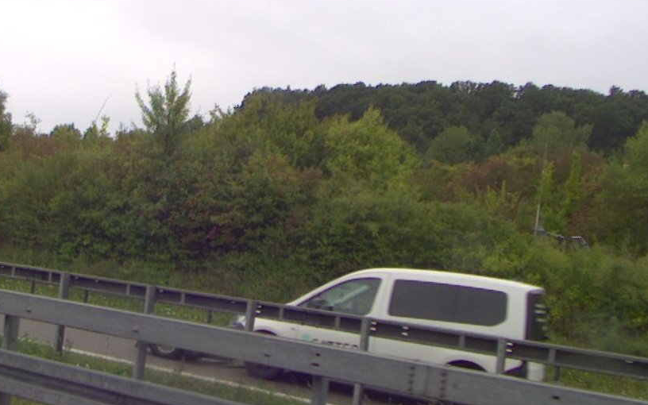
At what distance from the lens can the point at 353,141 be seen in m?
27.5

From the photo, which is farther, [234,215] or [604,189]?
[604,189]

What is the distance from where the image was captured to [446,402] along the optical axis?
4.48m

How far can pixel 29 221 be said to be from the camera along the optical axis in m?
27.2

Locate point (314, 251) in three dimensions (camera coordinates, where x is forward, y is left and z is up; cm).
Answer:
(2330, 35, -137)

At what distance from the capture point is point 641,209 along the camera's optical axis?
54.5m

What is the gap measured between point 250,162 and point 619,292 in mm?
10538

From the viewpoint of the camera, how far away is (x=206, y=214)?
79.4ft

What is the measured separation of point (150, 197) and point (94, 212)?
2.19 meters

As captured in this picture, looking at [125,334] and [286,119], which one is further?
[286,119]

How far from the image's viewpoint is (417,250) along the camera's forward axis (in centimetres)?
2239

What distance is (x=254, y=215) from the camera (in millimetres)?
23887

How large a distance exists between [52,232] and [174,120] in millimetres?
5791

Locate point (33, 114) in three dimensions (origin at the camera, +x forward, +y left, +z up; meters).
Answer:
(41.60, 15.94, 4.76)

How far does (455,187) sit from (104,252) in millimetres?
43473

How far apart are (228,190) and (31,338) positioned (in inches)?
606

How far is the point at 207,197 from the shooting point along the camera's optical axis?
24206 mm

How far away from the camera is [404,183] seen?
89.1ft

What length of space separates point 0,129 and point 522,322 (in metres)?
31.2

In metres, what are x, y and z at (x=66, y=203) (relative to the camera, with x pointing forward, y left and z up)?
(26.55, 9.02, 0.02)

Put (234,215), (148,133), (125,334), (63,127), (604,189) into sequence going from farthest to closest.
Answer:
1. (604,189)
2. (63,127)
3. (148,133)
4. (234,215)
5. (125,334)

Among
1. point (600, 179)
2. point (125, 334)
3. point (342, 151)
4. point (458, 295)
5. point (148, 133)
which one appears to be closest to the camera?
point (125, 334)

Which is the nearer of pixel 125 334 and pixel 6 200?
pixel 125 334
